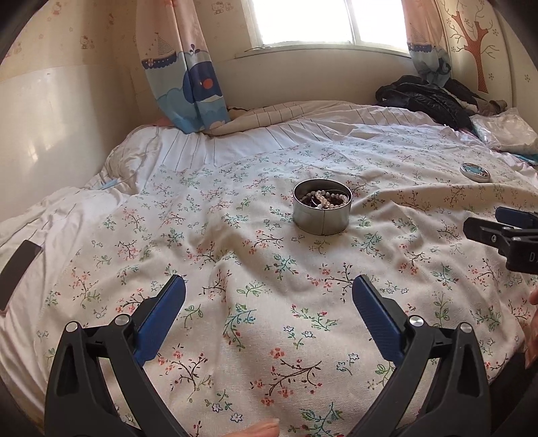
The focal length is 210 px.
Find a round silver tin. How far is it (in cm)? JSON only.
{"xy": [322, 211], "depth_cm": 29.4}
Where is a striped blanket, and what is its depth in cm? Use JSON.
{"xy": [289, 114], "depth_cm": 89.6}
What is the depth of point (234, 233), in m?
0.313
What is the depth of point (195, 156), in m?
0.719
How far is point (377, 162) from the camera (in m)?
0.438
